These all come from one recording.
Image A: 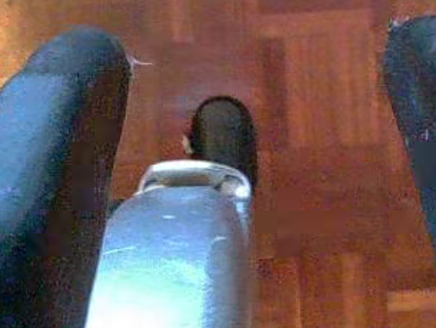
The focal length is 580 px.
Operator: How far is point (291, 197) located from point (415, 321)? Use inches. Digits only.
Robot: 8.8
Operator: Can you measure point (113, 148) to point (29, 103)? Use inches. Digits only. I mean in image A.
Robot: 1.0
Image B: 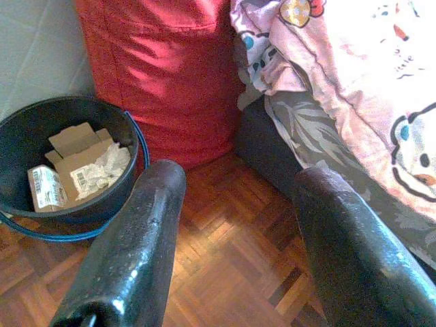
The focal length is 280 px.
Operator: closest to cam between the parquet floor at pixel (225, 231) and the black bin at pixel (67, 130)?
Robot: black bin
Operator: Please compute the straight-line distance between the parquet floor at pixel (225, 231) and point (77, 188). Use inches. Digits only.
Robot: 16.3
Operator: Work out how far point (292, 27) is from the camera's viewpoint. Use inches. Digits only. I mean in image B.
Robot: 21.2
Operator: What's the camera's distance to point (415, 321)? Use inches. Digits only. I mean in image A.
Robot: 28.5
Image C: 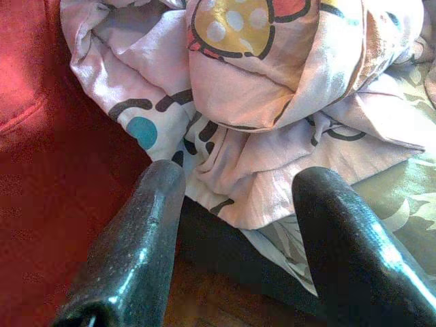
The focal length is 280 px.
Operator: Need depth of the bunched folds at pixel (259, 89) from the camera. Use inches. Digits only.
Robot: 7.4
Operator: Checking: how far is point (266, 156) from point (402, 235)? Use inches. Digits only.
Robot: 5.9
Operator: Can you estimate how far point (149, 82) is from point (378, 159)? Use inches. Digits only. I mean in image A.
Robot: 11.4
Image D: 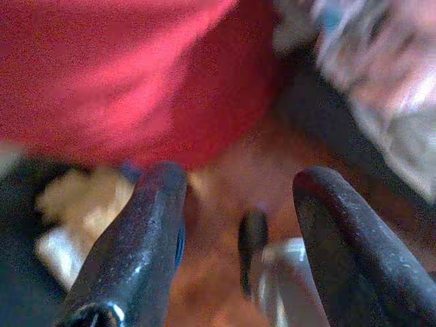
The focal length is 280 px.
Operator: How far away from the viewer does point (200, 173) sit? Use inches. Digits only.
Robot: 26.5
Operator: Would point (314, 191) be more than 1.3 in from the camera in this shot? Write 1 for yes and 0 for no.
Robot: 1
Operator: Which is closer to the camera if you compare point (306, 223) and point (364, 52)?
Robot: point (306, 223)
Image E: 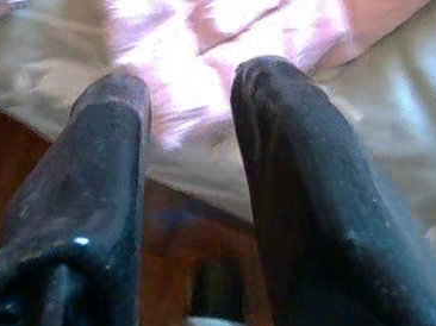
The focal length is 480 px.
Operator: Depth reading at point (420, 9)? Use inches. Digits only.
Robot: 10.7
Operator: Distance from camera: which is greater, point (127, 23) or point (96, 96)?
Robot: point (127, 23)
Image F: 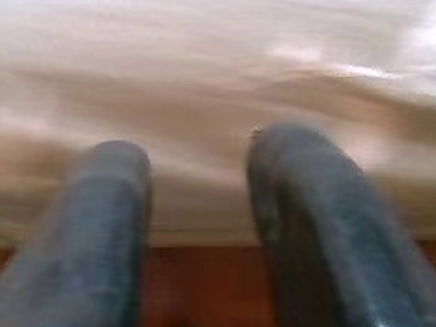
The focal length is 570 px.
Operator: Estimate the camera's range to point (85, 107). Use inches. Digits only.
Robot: 12.6
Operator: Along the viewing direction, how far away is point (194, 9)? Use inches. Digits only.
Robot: 12.6
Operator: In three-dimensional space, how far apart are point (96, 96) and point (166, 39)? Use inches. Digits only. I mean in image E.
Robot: 7.2
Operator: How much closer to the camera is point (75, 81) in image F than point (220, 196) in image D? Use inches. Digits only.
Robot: 13.9
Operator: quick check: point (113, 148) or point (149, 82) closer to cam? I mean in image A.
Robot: point (113, 148)
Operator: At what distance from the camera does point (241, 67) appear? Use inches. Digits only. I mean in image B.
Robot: 25.4
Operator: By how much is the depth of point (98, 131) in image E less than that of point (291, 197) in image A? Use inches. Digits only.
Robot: 24.9
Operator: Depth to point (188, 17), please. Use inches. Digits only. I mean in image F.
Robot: 12.5
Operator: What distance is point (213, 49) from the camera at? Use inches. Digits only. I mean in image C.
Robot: 7.6
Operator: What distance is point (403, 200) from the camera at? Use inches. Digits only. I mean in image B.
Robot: 18.5
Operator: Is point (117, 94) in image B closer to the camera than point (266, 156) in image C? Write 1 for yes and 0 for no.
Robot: 0
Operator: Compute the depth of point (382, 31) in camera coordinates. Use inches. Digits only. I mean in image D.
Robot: 10.4
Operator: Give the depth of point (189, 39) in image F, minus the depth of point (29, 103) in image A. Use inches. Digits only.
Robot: 9.9
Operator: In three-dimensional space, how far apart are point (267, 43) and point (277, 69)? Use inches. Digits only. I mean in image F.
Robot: 0.6
